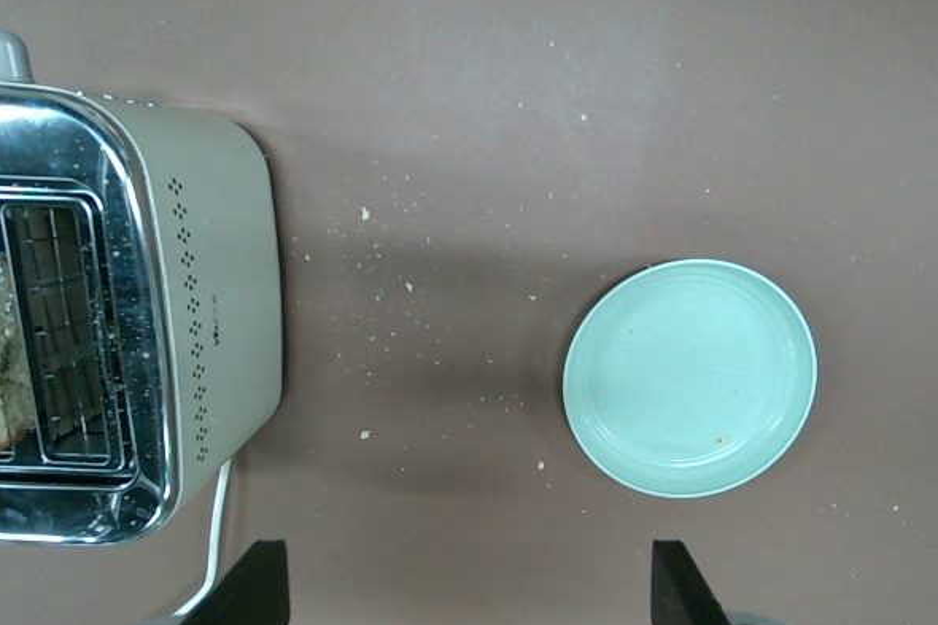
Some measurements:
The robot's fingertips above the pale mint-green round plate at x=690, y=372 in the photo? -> nope
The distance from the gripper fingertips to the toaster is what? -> approx. 0.239 m
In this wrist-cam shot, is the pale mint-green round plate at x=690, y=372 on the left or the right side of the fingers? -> right
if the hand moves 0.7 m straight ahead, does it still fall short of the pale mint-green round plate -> nope
